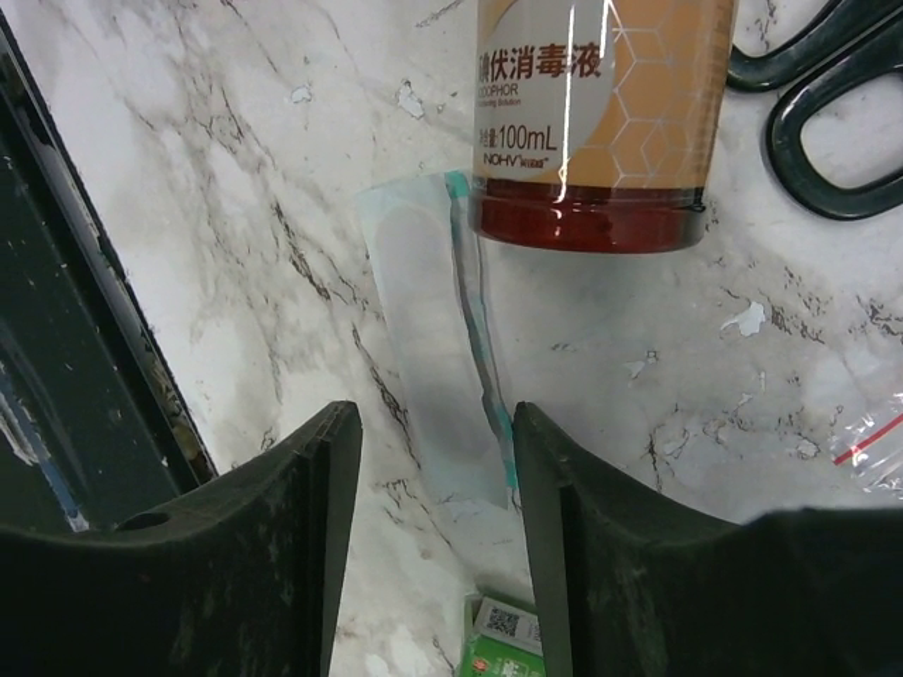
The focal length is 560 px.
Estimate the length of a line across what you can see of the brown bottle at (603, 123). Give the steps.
Actual size: about 4.0 cm
Edge pixels: (475, 118), (715, 128)
Apparent size = sqrt((715 - 475)^2 + (128 - 118)^2) = 240 px
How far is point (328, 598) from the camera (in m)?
0.107
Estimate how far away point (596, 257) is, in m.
0.133
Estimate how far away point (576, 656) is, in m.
0.073
